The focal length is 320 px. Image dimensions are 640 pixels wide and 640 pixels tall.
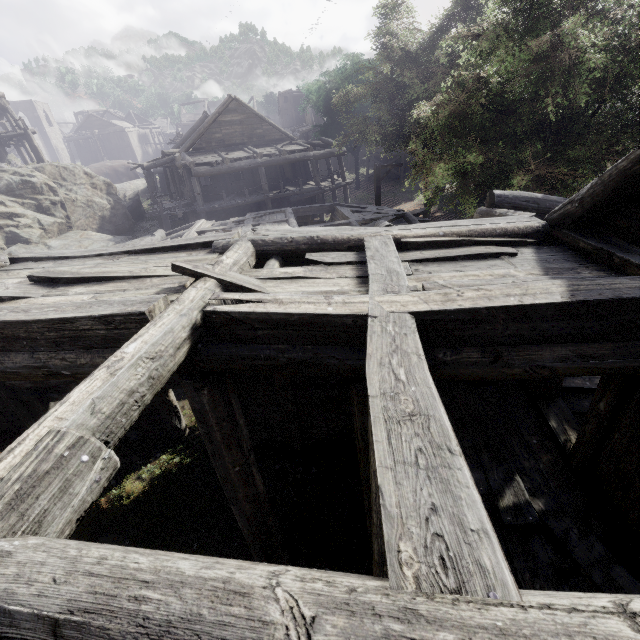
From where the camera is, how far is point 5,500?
1.43 meters

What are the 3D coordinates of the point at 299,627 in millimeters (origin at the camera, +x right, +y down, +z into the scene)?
(-59, 889, 925)

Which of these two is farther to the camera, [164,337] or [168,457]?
[168,457]

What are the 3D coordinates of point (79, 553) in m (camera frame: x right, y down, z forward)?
(-0.92, 0.89, 1.22)

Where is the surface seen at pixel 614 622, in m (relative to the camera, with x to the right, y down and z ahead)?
(0.80, 0.83, 0.87)

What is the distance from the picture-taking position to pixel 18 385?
310 inches

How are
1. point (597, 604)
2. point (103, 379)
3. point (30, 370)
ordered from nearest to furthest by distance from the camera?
1. point (597, 604)
2. point (103, 379)
3. point (30, 370)

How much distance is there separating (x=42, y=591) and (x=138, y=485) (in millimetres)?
7575

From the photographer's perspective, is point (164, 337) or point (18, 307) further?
point (18, 307)

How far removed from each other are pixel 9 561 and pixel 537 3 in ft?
46.7

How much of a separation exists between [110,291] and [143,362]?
2.19 meters

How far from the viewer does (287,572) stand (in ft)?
3.60

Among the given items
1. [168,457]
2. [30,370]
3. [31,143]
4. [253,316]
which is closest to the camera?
[253,316]

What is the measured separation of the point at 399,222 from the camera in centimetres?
1260

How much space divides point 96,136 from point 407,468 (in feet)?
221

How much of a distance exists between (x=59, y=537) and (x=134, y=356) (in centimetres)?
118

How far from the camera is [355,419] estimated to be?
11.7 feet

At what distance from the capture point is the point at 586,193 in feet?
11.6

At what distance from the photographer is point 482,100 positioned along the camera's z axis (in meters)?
9.73

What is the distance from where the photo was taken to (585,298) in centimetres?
254

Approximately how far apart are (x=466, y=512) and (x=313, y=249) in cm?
404

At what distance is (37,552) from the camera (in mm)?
1241

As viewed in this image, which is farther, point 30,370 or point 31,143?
point 31,143
